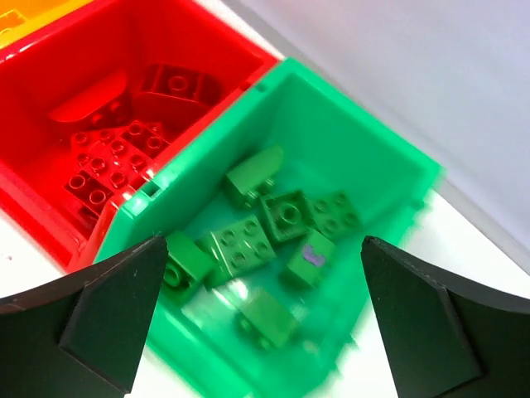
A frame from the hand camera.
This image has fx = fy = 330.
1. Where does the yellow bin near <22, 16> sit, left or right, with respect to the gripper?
Left!
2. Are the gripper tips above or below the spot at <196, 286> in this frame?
In the frame, the gripper tips are above the spot at <196, 286>.
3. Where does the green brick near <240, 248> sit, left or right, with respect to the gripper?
Left!
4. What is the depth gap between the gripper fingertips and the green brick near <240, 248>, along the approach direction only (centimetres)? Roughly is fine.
Approx. 3 centimetres.
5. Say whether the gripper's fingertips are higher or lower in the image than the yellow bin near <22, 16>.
In the image, the gripper's fingertips appear lower than the yellow bin near <22, 16>.
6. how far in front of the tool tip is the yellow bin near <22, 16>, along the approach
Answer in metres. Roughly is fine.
0.23 metres from the fingertips.
